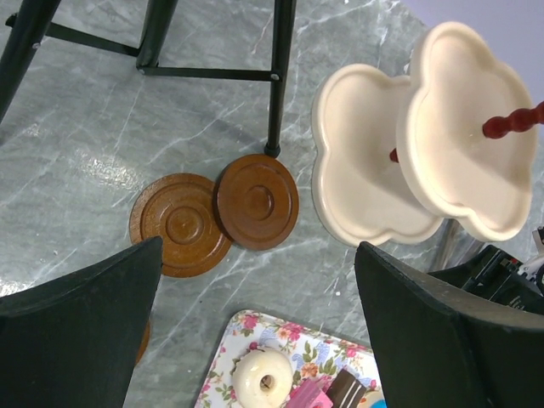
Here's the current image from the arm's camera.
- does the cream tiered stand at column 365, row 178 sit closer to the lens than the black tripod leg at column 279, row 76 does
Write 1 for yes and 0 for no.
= 0
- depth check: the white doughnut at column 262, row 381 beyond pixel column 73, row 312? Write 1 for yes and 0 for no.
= 1
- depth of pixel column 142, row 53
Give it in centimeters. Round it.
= 30
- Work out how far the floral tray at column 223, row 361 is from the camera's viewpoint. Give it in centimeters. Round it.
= 37
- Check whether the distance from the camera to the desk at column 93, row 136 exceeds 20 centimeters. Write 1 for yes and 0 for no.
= 1
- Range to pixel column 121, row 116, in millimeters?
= 333
